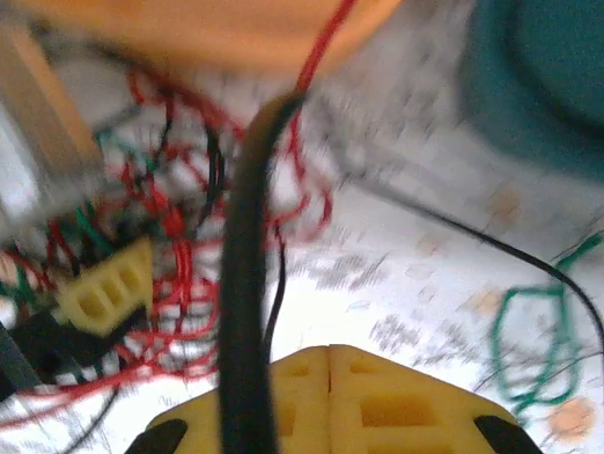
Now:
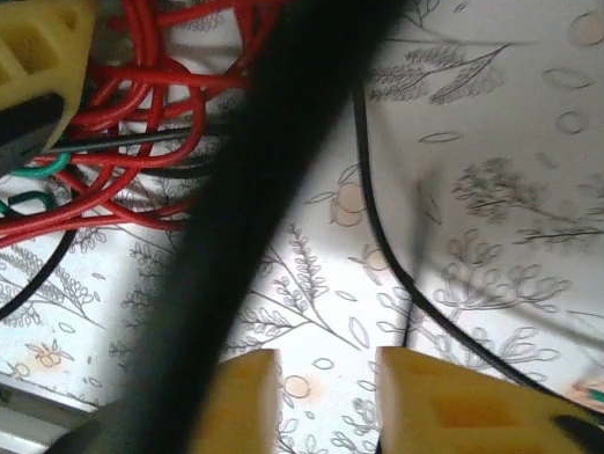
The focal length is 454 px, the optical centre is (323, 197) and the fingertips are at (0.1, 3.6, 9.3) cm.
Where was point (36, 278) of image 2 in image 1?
[96, 421]
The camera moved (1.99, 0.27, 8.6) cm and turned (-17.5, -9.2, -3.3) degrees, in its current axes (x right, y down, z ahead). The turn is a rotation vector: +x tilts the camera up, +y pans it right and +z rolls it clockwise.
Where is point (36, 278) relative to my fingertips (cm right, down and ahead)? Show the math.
Match in image 1: (96, 421)
Lens distortion: small
Corrected for the turn = (96, 421) rotated by (17.5, 9.2, 3.3) degrees = (190, 250)
Disparity in x = 190 - 36 = 154 px
Pixels from centre = 190 - 323 = -133 px
Depth = (focal length * move right - pixels from centre * move ahead) / disparity = (454 * 1.99 - (-133) * 8.6) / 154 = (903.46 - (-1143.8)) / 154 = 2047.26 / 154 = 13.3 cm
Right of the camera ~ -8.6 cm
Down from the camera ~ 2.4 cm
Offset = (right, down, depth) - fingertips = (-8.6, 2.4, 13.3) - (0.1, 3.6, 9.3) = (-8.7, -1.2, 4.0) cm
Is that point where the fingertips would close? no
